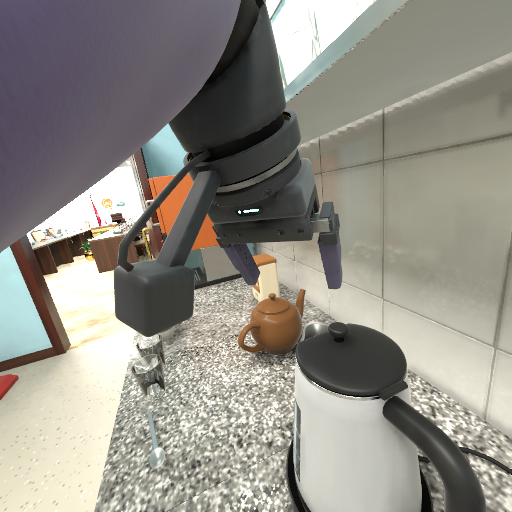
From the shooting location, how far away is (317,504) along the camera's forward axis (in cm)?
27.0

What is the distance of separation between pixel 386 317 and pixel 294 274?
0.429 m

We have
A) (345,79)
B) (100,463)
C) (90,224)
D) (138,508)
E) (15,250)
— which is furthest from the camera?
(90,224)

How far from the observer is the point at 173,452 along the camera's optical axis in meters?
0.404

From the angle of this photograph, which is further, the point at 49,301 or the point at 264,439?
the point at 49,301

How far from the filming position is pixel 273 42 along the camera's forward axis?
10.3 centimetres

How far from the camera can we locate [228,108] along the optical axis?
0.106m

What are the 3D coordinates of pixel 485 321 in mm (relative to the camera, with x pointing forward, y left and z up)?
(365, -355, -101)

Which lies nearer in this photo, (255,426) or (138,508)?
(138,508)

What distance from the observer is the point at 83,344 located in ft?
8.117

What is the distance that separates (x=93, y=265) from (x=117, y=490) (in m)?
7.175

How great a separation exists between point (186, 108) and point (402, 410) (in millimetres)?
280

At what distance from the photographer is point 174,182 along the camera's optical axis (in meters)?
0.102

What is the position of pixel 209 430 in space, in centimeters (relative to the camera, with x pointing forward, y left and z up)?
(43.4, 8.6, -32.1)

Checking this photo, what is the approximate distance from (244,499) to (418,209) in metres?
0.531

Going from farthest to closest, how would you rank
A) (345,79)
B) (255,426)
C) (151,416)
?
(151,416)
(255,426)
(345,79)

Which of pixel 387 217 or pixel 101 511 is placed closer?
pixel 101 511

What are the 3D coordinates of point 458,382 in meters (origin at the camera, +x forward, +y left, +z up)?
(0.425, -0.365, -0.228)

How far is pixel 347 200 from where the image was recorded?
22.93 inches

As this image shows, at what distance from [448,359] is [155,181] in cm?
105.9

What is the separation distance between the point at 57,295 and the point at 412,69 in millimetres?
5485

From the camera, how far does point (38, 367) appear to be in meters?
2.196

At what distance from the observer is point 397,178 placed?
44.8 cm
